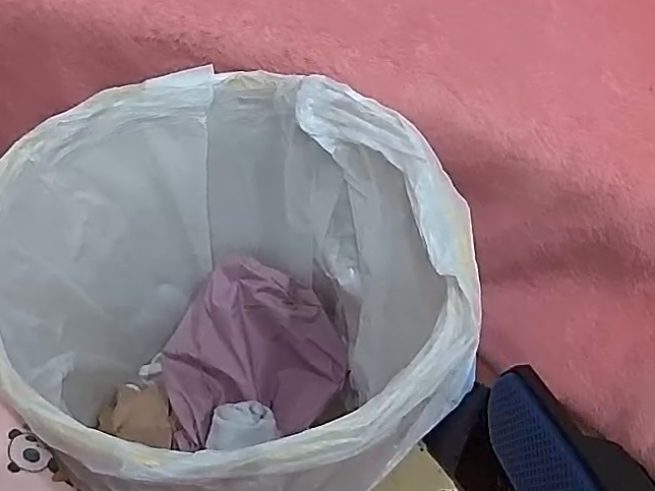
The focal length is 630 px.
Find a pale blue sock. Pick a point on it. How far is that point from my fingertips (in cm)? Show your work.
Where the fingertips would meet: at (240, 383), depth ≈ 12.9 cm
Pale blue sock: at (242, 423), depth ≈ 37.6 cm
Ahead = object depth - fingertip depth = 37.6 - 12.9 = 24.7 cm
Right of the fingertips ≈ 0.3 cm
Down from the fingertips ≈ 9.6 cm
Distance = √(ahead² + right² + down²) = √(24.7² + 0.3² + 9.6²) = 26.5 cm
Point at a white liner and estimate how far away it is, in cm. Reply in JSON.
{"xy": [19, 257], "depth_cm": 32.6}
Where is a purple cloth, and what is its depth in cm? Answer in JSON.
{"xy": [253, 338], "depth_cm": 42.8}
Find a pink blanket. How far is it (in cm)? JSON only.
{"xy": [435, 12], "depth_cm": 38.8}
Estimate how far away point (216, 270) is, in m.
0.44
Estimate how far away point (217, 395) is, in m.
0.42
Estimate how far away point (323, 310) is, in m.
0.43
